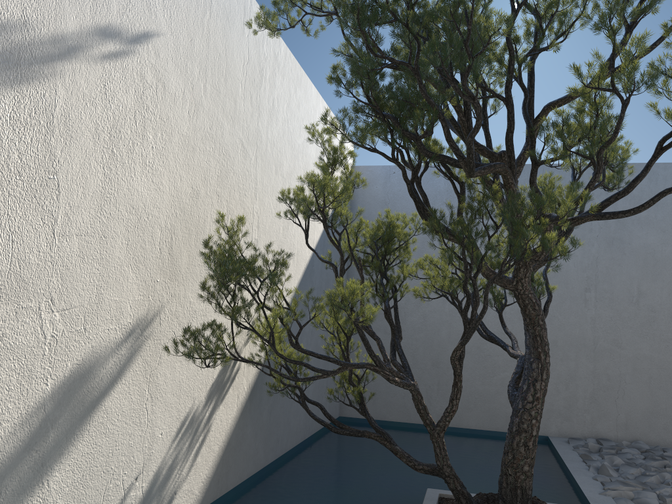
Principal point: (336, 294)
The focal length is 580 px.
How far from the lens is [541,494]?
3942mm

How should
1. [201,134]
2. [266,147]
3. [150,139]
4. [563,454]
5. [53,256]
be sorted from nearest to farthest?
[53,256], [150,139], [201,134], [266,147], [563,454]

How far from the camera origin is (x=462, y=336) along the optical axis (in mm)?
2864

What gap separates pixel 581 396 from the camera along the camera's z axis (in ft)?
18.9

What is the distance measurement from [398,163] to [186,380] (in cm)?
150

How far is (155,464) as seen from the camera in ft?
8.75

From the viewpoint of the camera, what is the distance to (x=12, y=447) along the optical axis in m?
1.84

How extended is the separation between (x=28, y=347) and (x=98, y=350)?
36 centimetres

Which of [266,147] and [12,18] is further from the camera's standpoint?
[266,147]

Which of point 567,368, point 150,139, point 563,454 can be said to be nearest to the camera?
point 150,139

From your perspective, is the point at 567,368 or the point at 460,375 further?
the point at 567,368

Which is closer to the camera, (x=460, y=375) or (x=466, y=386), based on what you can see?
(x=460, y=375)

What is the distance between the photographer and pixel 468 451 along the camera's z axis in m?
5.13

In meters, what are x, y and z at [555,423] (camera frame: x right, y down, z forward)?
(2.19, 1.29, 5.79)

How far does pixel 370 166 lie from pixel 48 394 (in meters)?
4.92

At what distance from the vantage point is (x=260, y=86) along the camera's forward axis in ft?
12.2

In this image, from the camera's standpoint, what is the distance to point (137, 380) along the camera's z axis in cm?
250

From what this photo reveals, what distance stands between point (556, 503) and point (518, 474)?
3.23 ft

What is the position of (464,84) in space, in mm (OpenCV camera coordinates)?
(478, -775, 2151)

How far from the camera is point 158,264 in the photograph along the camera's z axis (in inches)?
103

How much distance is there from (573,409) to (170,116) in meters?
4.81

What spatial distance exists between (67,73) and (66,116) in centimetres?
15

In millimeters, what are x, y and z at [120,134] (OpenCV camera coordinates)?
(-857, -633, 2307)
